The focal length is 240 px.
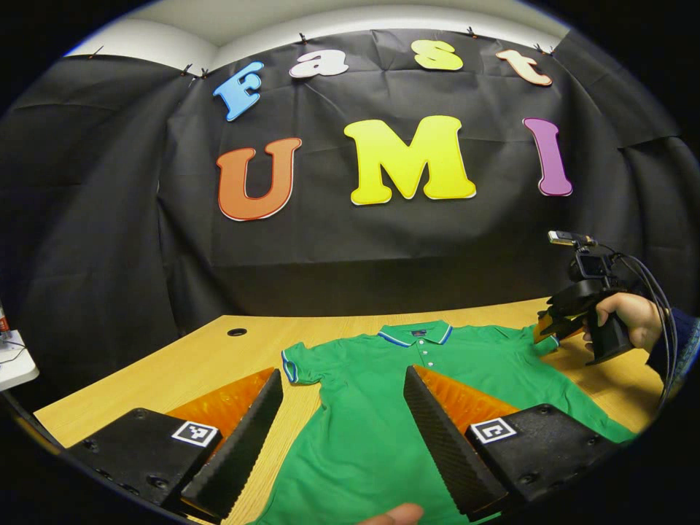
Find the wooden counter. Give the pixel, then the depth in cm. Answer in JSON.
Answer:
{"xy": [174, 372], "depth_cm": 30.2}

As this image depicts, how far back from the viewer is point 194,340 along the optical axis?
0.464 m

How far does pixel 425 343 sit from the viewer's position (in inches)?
16.90

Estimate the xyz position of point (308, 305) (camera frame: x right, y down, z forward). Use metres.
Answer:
(-0.122, 0.144, 0.663)

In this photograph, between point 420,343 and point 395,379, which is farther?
point 420,343

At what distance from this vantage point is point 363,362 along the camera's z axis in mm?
376

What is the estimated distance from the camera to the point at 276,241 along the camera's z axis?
0.655 meters

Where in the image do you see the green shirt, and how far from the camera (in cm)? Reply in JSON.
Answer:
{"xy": [386, 408], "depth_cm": 23.9}

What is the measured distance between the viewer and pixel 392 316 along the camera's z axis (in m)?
0.623

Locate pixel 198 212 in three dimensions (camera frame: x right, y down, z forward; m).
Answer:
(-0.518, -0.196, 0.664)

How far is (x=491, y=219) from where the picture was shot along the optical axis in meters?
0.575

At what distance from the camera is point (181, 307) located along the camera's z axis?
27.51 inches

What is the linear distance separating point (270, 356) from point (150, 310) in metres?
0.576

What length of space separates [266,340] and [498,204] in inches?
29.34

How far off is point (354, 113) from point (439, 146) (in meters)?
0.286

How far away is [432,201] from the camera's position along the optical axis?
600 mm

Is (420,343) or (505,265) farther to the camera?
(505,265)

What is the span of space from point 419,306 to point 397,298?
7.1 cm

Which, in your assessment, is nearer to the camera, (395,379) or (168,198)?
(395,379)
